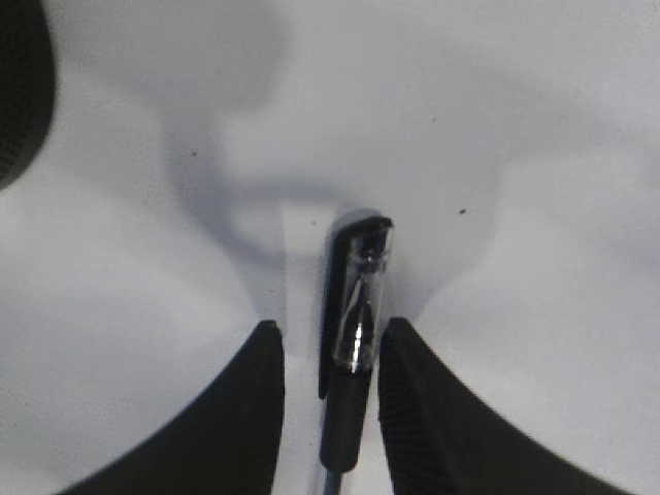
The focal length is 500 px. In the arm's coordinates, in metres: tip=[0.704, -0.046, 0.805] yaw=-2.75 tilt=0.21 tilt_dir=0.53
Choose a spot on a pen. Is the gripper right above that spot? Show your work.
Pen: at (357, 330)
Where the gripper would land: (327, 333)
Offset right in the picture ≈ 0.007 m
Offset up in the picture ≈ 0.002 m
Picture right, in the arm's axes = (cos(yaw), sin(yaw)) = (cos(-2.75), sin(-2.75)) = (-0.924, -0.382)
Picture up, in the arm's axes = (-sin(yaw), cos(yaw)) = (0.382, -0.924)
Move = offset right × picture right + offset up × picture up = 0.007 × (-0.924, -0.382) + 0.002 × (0.382, -0.924) = (-0.006, -0.005) m
Goal = tip + move = (0.704, -0.046) + (-0.006, -0.005) = (0.698, -0.051) m
Distance to move = √((-0.006)² + (-0.005)²) = 0.008 m
Lined up (within 0.02 m)? 0.008 < 0.02, so yes
